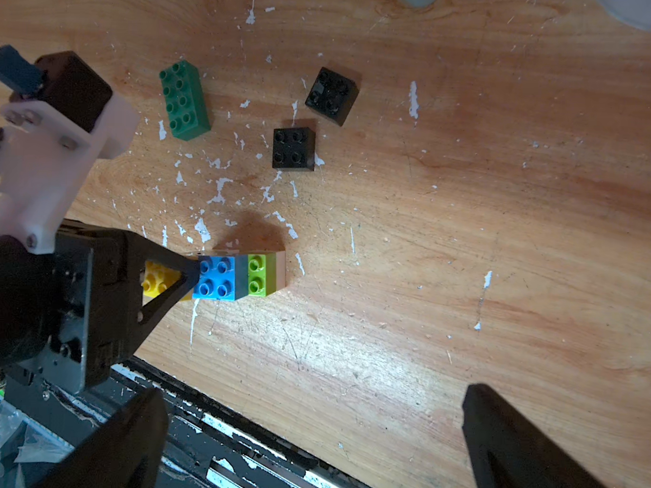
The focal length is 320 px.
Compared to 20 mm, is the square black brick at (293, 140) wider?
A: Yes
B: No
A: Yes
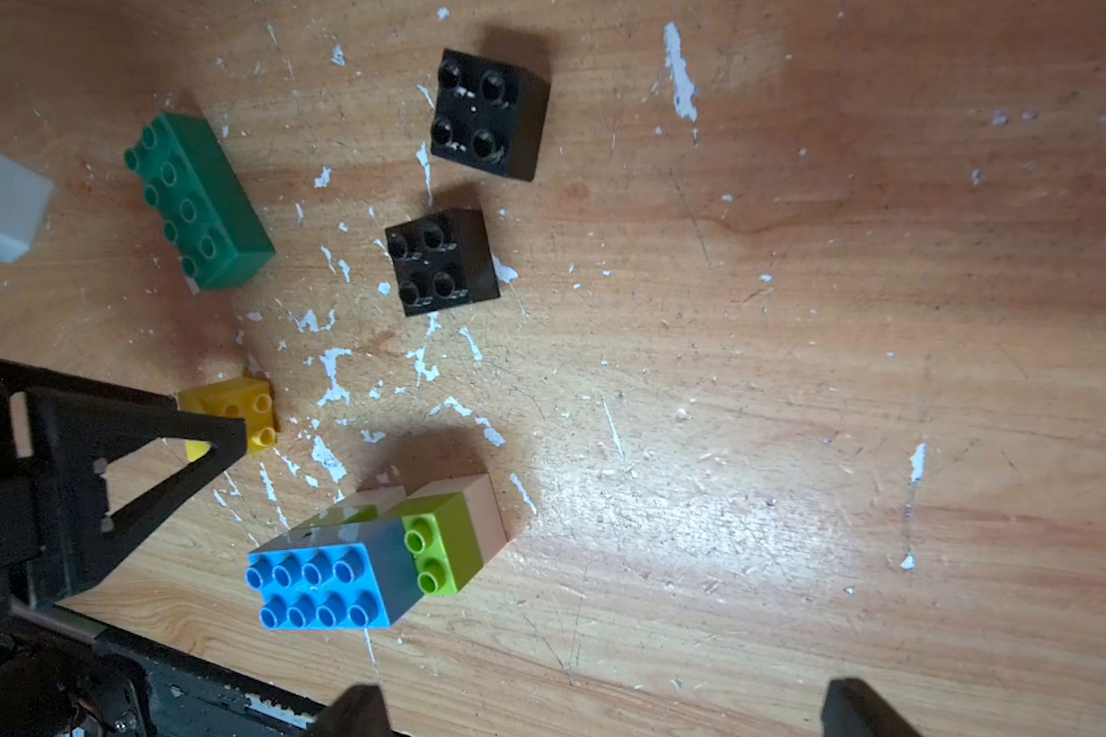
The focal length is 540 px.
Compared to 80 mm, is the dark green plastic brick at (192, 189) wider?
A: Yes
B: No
B: No
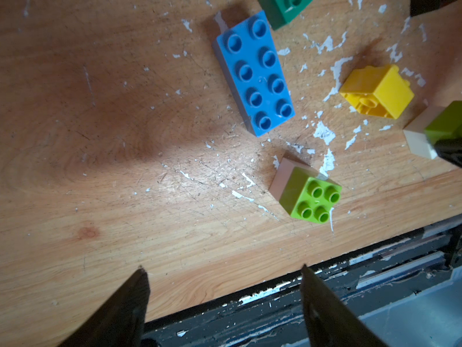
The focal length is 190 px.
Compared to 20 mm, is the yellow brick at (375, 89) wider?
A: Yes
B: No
A: Yes
